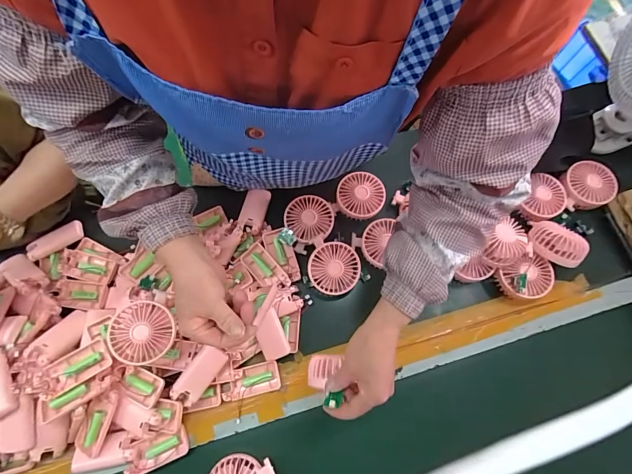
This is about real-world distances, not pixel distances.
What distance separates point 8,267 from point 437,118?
0.720m

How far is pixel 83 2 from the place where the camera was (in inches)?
8.11

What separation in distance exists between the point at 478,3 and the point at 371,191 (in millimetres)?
427

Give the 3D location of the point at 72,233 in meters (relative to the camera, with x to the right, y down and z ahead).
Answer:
(-0.445, -0.007, 0.616)

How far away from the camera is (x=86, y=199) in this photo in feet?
2.217

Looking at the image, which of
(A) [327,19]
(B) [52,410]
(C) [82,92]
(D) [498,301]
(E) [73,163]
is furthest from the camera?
(D) [498,301]

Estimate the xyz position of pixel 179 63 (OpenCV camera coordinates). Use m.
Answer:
(-0.093, -0.119, 0.230)

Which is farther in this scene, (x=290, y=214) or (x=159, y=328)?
(x=290, y=214)

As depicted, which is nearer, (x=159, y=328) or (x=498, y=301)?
(x=159, y=328)

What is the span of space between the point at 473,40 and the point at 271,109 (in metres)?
0.144

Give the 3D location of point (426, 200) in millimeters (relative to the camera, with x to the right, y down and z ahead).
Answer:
(127, -42, 391)

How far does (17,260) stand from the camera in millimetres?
597

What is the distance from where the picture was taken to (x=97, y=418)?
1.643ft

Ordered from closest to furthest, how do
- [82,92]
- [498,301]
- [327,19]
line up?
[327,19] < [82,92] < [498,301]

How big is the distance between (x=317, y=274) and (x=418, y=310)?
0.219 m

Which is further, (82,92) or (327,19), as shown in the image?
(82,92)

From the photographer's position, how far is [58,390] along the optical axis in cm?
48.1

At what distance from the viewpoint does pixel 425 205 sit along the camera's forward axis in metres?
0.390

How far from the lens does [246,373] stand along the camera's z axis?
56.0 cm

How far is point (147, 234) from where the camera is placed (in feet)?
1.196

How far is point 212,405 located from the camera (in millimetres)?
546

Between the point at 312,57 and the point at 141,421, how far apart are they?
0.545m

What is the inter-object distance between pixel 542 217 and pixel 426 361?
34.7cm
